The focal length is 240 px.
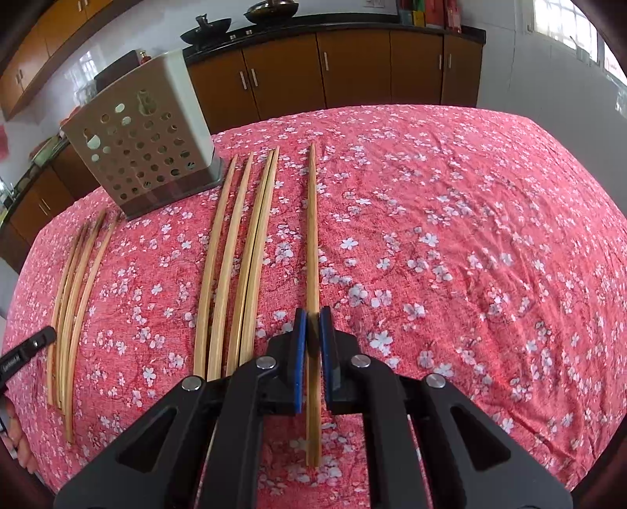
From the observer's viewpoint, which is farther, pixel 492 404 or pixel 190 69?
pixel 190 69

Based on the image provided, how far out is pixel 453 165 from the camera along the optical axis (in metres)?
0.20

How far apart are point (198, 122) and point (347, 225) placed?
0.540ft

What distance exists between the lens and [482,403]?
8.3 cm

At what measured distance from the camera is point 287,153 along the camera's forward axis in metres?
0.23

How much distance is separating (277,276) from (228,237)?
0.05 meters

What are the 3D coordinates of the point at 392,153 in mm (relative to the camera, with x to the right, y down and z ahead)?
(78, -99, 215)

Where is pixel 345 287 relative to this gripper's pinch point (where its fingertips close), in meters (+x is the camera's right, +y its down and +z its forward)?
(0.017, -0.018, 0.007)

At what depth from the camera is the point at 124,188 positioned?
185 millimetres

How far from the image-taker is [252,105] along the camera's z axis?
1.08 metres

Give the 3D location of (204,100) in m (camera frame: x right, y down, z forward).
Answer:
(-0.563, -0.803, 0.977)

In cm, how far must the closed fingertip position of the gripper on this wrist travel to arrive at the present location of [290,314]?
1.4

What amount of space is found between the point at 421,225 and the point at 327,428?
0.457ft

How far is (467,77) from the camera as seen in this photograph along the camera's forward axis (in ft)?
3.39

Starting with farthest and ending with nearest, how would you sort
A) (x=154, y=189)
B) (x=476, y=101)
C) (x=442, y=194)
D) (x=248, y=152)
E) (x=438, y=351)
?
(x=476, y=101) → (x=248, y=152) → (x=154, y=189) → (x=442, y=194) → (x=438, y=351)

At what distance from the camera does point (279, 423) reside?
9.7 centimetres

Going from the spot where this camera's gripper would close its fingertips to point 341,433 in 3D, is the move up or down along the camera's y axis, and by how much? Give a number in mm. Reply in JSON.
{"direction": "down", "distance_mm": 48}

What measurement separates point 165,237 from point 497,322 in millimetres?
255

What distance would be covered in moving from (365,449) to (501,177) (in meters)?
0.26

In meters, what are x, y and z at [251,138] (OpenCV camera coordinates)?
(-0.076, -0.144, 0.268)

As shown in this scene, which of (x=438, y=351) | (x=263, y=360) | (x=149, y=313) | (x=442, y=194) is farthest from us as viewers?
(x=442, y=194)

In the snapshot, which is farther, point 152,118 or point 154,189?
point 154,189

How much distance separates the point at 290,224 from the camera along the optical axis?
172 millimetres

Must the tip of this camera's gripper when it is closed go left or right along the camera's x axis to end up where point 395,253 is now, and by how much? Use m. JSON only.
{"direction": "right", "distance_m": 0.050}

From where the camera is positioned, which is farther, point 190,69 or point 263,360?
point 190,69

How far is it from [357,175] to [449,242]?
0.10m

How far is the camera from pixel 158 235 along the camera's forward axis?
188 millimetres
